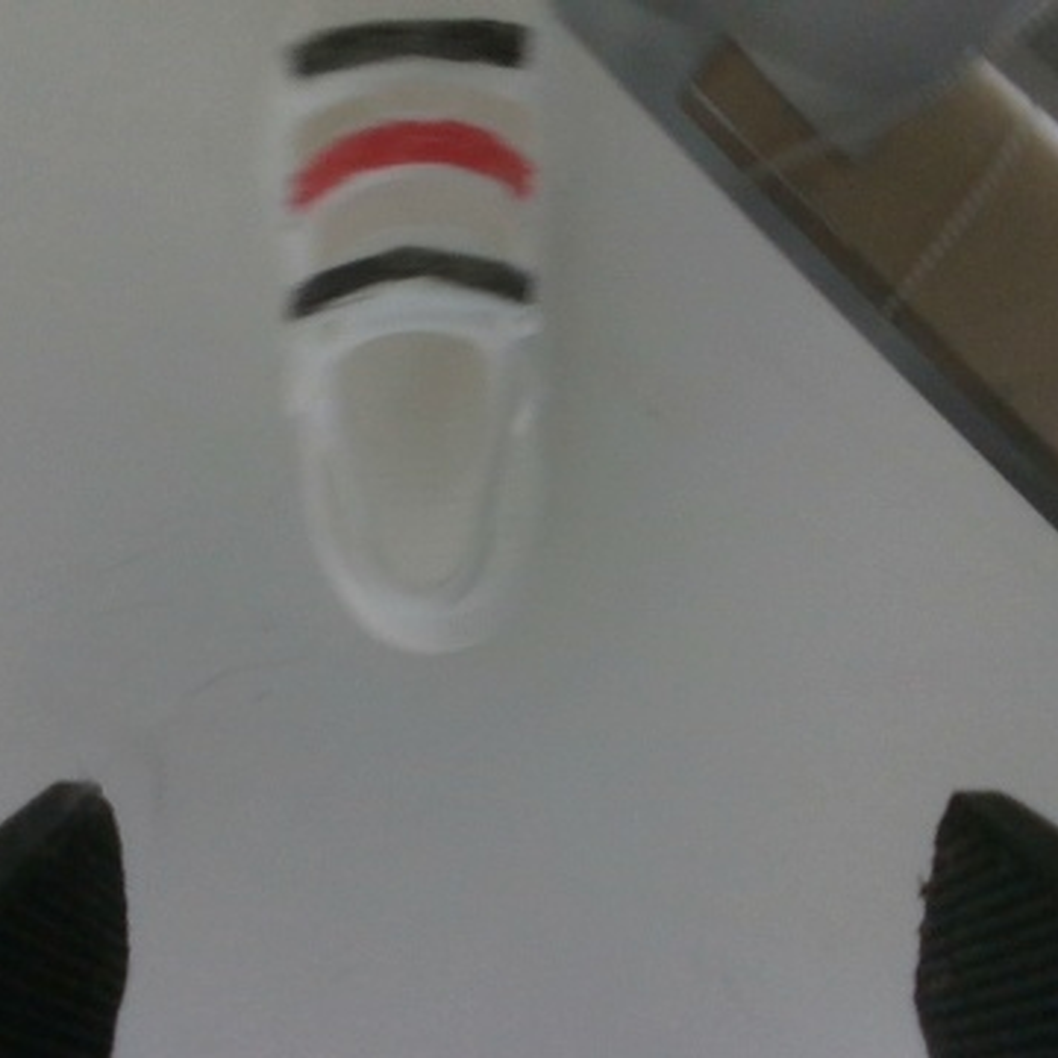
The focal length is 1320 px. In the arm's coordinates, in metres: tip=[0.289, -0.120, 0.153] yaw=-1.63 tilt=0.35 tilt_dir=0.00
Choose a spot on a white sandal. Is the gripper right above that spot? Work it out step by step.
White sandal: at (412, 383)
Going straight down, the gripper lands at: (496, 700)
Offset right in the image ≈ -0.013 m
Offset up in the image ≈ 0.056 m
Image right, in the arm's axes = (cos(yaw), sin(yaw)) = (cos(-1.63), sin(-1.63)) = (-0.059, -0.998)
Image up, in the arm's axes = (-sin(yaw), cos(yaw)) = (0.998, -0.059)
Move = offset right × image right + offset up × image up = -0.013 × (-0.059, -0.998) + 0.056 × (0.998, -0.059) = (0.057, 0.010) m
New position = tip + move = (0.289, -0.120) + (0.057, 0.010) = (0.346, -0.110) m
Distance to move = √(0.057² + 0.010²) = 0.058 m
Lined up (within 0.02 m)? 0.058 ≥ 0.02, so no
